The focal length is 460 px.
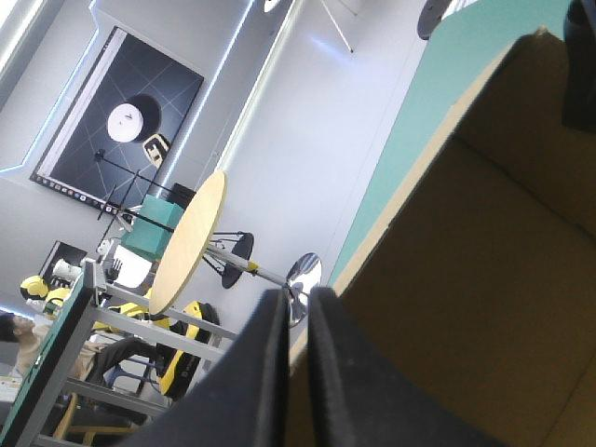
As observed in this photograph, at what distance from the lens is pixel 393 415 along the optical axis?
6.5cm

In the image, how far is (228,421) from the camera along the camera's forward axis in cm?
6.3

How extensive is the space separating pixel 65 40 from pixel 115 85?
2.446 ft

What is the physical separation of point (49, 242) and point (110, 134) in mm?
1460

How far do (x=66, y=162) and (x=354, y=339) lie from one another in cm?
618.9

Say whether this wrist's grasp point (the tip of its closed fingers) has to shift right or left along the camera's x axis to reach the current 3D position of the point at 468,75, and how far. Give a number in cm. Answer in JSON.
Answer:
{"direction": "right", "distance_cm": 24.3}

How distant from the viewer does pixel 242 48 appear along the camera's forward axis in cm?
603.6

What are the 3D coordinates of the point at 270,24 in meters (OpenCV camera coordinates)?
(-0.317, -2.334, 6.125)

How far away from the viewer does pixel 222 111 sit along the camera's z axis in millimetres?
6030

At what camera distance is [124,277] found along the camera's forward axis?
5015 millimetres

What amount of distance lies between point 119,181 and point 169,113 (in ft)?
3.46

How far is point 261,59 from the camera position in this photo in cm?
610.7

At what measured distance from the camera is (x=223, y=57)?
596.0cm

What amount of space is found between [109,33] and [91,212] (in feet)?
7.18

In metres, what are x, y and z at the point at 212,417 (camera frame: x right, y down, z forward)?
(-0.011, 0.030, 0.065)

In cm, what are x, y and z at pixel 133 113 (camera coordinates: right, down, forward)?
(-200.2, -109.2, 576.7)

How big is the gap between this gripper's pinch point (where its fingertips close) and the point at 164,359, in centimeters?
527.2

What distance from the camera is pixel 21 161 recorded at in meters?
5.49

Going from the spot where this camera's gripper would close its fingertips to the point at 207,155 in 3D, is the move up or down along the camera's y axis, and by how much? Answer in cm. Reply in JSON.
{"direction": "up", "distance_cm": 61.2}

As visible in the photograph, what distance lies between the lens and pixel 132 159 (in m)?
5.79

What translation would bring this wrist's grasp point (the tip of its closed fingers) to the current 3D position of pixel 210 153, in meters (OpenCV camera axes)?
(-1.087, -0.650, 5.867)

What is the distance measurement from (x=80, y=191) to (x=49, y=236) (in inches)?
24.52
